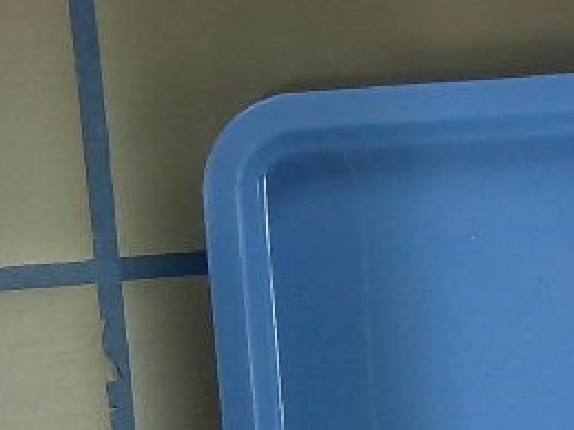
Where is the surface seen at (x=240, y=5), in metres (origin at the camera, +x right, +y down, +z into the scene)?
(-0.018, -0.083, 0.408)

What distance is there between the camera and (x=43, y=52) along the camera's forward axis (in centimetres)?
40.5

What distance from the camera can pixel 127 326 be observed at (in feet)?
1.38

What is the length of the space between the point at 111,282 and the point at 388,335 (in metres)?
0.12

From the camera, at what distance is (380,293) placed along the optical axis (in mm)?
426

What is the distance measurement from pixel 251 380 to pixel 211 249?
5.3 centimetres

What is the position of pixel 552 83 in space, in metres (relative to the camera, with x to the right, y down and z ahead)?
(0.102, -0.051, 0.392)

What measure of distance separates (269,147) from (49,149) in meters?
0.09

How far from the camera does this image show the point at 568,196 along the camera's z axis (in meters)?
0.43

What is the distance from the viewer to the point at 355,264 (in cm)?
42.4

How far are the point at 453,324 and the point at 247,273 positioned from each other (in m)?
0.10

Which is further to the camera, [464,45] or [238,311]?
[464,45]

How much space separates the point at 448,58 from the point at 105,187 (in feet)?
0.49

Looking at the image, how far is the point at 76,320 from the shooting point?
41.9 centimetres

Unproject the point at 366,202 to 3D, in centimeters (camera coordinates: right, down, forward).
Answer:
(3.3, -0.5, 42.1)

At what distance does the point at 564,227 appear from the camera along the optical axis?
429 millimetres

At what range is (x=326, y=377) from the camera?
429 mm

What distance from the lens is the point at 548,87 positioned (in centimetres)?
39.2

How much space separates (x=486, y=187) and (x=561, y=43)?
0.07m
